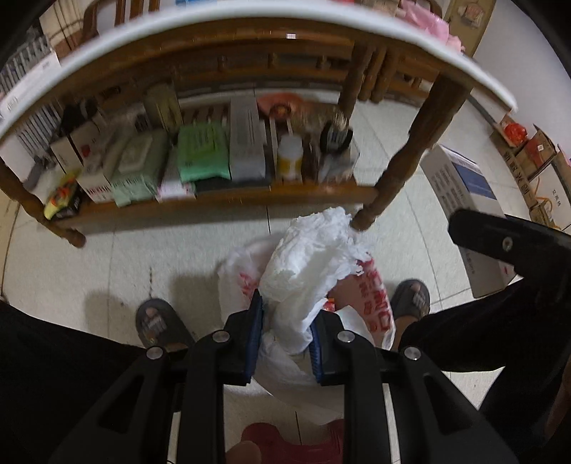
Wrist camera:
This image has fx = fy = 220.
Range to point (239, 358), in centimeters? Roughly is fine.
7 cm
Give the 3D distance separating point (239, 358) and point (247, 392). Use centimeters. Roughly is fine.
48 cm
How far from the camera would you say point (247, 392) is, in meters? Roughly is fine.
0.42 m
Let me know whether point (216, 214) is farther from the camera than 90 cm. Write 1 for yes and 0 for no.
0
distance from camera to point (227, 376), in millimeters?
62 mm
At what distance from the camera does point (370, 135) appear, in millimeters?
795 mm
